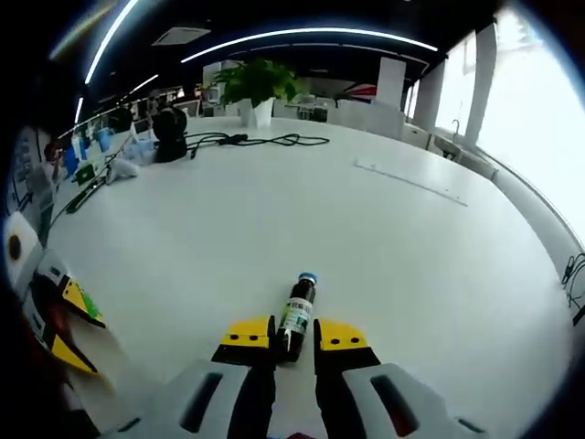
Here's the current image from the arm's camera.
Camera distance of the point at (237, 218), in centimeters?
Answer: around 22.4 centimetres
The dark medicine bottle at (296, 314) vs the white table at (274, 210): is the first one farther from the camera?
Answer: no
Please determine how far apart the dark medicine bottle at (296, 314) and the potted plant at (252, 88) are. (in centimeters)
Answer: around 75.3 centimetres
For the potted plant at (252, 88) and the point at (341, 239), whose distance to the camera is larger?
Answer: the potted plant at (252, 88)
